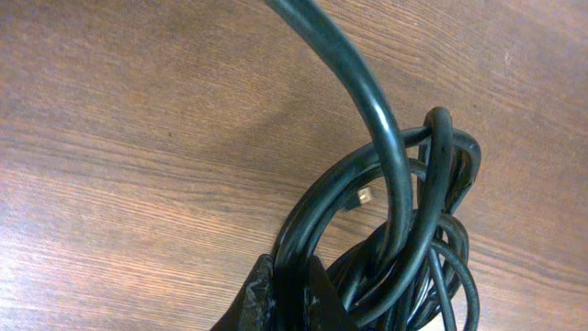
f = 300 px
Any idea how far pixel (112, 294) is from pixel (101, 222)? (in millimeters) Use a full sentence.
Pixel (101, 222) lies at a distance from pixel (112, 294) of about 58 mm.

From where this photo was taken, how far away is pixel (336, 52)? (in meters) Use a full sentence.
Pixel (336, 52) sits 0.069 m from the camera.

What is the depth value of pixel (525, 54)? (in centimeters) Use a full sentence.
In camera coordinates, pixel (525, 54) has a depth of 32.0 cm.

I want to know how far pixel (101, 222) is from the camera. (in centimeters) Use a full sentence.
Pixel (101, 222) has a depth from the camera of 22.8 cm.

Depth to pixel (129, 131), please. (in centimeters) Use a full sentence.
The camera is separated from pixel (129, 131) by 23.1 cm.

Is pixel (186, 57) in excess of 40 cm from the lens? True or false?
false

